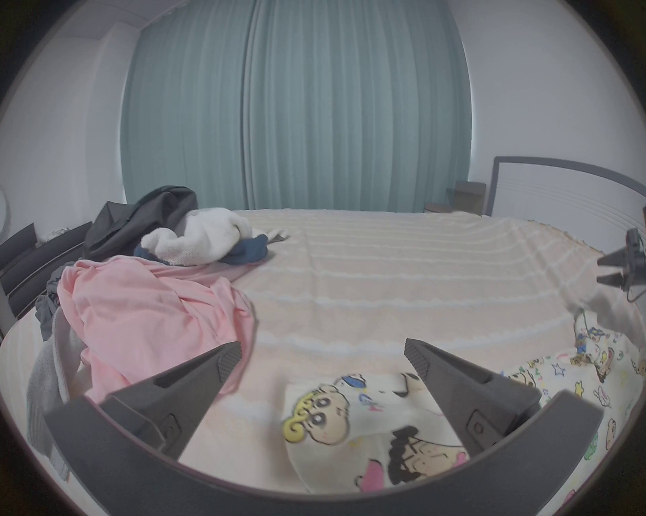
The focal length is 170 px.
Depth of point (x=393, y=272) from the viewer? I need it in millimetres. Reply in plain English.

In this image, the depth of point (x=393, y=272) is roughly 312 millimeters.

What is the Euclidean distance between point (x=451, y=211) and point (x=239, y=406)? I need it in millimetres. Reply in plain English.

The distance of point (x=451, y=211) from point (x=239, y=406) is about 1529 millimeters.

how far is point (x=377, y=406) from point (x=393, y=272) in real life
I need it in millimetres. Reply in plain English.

Point (x=393, y=272) and point (x=377, y=406) sit about 247 millimeters from each other.

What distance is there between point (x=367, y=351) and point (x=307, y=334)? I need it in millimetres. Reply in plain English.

A straight line from point (x=367, y=351) to point (x=307, y=334) would be 69 millimeters long.

